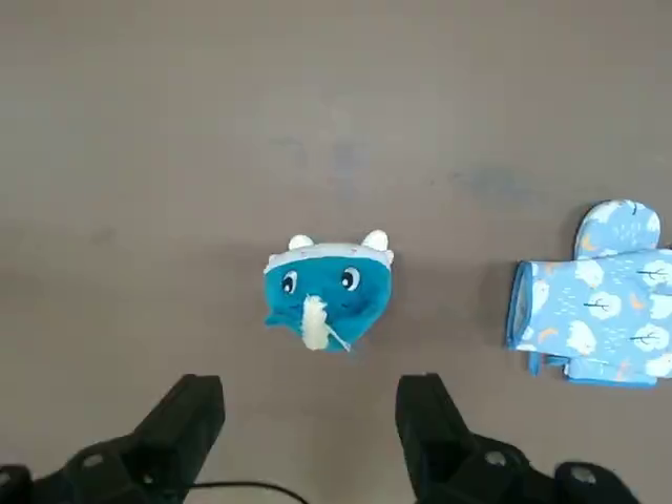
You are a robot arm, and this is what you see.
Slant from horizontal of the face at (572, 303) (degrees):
9 degrees
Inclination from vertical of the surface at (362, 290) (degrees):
56 degrees
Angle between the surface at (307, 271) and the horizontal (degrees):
46 degrees
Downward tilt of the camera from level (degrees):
82 degrees
